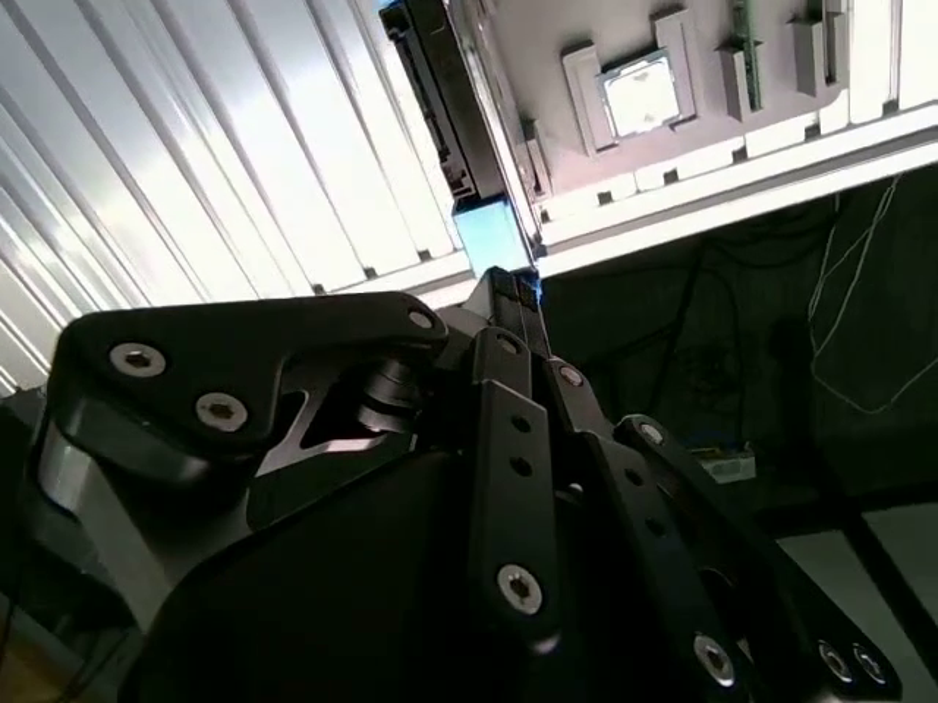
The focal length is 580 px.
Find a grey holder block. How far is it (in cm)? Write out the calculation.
Pixel: (581, 62)
Opposite edges: (577, 49), (602, 148)
Apparent size = √((602 - 577)² + (148 - 49)²) = 102 px
Real size ≈ 5.3 cm
Depth = focal length × real size / apparent size = 580 × 5.3 / 102 = 30.1 cm
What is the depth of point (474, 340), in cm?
12.4
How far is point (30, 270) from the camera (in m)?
0.406
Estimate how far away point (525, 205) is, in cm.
20.8
